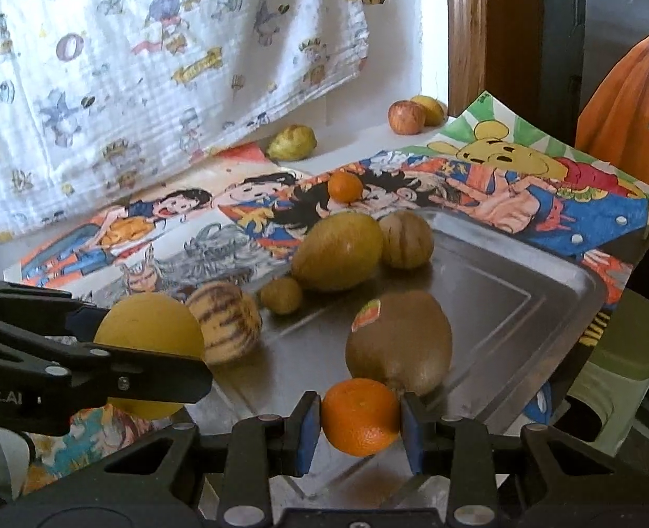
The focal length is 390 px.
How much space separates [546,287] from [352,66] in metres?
0.474

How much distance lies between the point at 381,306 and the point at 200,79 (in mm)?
410

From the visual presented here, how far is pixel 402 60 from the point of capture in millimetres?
648

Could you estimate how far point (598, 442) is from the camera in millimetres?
563

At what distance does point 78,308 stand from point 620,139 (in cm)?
85.5

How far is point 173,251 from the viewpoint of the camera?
36.6cm

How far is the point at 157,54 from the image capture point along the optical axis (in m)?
0.402

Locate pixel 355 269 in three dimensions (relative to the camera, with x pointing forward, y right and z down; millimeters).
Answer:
(272, 22, 4)

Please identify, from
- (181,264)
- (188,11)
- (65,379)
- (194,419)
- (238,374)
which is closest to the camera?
(65,379)

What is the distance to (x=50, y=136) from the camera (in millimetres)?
370

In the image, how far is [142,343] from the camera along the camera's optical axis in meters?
0.149

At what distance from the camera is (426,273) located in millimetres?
298

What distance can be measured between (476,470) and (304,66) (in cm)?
56.6

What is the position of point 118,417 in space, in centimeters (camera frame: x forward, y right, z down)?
(21.2, -13.4, 9.3)

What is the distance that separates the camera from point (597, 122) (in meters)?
0.610

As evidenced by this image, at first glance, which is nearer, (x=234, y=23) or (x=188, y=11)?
(x=188, y=11)

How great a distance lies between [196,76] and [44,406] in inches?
18.12

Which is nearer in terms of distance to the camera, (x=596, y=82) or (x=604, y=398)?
(x=604, y=398)

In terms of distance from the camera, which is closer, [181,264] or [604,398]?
[181,264]

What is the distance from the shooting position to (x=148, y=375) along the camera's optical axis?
0.423 feet

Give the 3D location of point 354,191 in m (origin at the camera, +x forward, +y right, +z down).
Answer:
(0.413, 0.031, -0.077)

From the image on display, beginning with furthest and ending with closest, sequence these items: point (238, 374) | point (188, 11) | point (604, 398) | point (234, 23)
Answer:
point (604, 398), point (234, 23), point (188, 11), point (238, 374)

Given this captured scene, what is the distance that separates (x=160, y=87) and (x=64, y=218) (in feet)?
0.673
